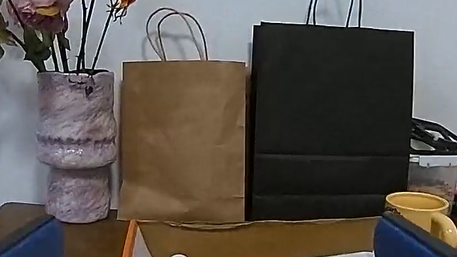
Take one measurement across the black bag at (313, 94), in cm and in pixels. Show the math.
Real size: about 25.8 cm
Edge pixels: (250, 92), (411, 98)
Size in pixels = sqrt((411 - 250)^2 + (98 - 92)^2) = 161 px
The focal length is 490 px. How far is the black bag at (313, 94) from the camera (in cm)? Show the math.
Depth = focal length * real size / size in pixels = 490 * 25.8 / 161 = 78.5 cm
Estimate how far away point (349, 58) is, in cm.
73.9
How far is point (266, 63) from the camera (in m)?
0.743
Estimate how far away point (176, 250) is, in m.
0.581
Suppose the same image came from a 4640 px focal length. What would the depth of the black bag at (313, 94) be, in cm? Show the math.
Depth = focal length * real size / size in pixels = 4640 * 25.8 / 161 = 743.6 cm
